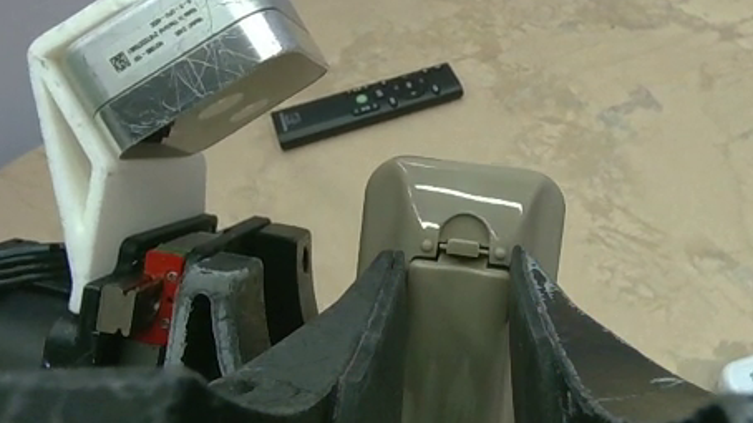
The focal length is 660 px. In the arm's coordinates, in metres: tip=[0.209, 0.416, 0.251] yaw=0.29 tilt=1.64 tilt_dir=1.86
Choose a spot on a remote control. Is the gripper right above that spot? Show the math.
Remote control: at (460, 203)
Spot straight below the gripper: (458, 265)
Gap right in the picture ≈ 0.000 m
Gap up in the picture ≈ 0.011 m
Picture right, in the arm's axes = (cos(yaw), sin(yaw)) = (cos(0.29), sin(0.29)) = (0.958, 0.286)
Picture up, in the arm's axes = (-sin(yaw), cos(yaw)) = (-0.286, 0.958)
Move = gap right · picture right + gap up · picture up = 0.000 · (0.958, 0.286) + 0.011 · (-0.286, 0.958) = (-0.003, 0.011) m
New position = tip + move = (0.209, 0.416) + (-0.003, 0.011) = (0.206, 0.427) m
Distance to move = √((-0.003)² + 0.011²) = 0.011 m
Lined up (within 0.02 m)? 0.011 < 0.02, so yes
